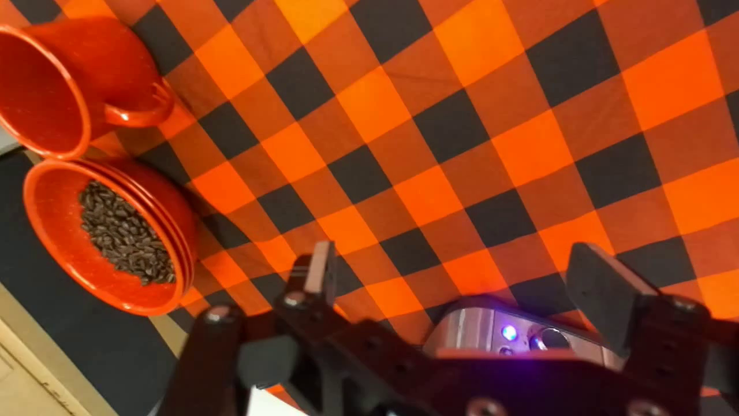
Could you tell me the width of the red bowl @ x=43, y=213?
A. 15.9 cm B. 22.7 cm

A

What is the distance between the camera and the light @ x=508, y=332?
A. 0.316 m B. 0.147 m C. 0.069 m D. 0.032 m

A

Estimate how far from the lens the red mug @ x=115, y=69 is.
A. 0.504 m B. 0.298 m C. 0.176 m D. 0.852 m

B

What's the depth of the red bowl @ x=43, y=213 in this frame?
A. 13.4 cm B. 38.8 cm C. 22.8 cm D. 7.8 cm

B

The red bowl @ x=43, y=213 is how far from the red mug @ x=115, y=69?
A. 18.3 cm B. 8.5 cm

A

